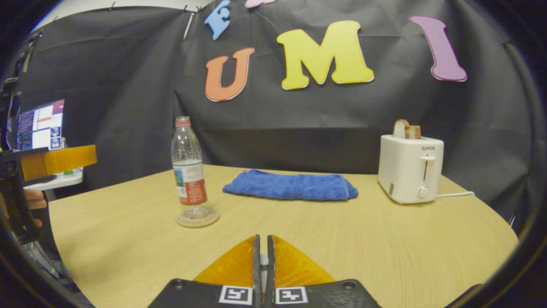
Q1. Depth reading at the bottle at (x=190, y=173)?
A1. The camera is 326 millimetres from the bottle at (x=190, y=173).

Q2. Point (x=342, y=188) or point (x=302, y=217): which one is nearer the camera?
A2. Point (x=302, y=217), by the look of it.

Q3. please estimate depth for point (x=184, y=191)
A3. Maybe 326 millimetres.

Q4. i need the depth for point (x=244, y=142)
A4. Close to 782 millimetres.

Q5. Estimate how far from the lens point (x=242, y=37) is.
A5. About 769 millimetres from the camera.

